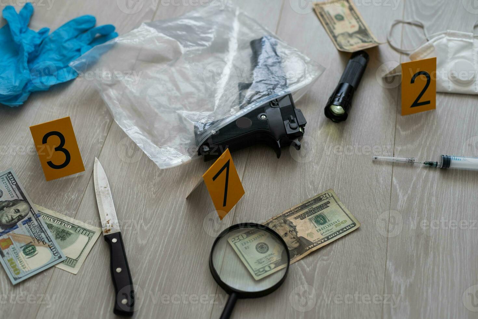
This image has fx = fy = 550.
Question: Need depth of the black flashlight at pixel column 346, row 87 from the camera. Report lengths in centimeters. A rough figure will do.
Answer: 77 cm

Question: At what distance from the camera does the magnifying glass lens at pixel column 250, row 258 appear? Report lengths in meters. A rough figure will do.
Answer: 0.63 m

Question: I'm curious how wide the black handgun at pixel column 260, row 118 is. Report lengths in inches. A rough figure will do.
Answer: 6 in

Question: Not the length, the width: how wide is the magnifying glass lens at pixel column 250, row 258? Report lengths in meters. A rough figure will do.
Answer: 0.09 m

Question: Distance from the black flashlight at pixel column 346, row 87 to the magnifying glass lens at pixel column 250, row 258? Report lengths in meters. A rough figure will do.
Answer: 0.29 m

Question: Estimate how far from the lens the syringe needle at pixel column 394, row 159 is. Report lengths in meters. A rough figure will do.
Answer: 0.73 m

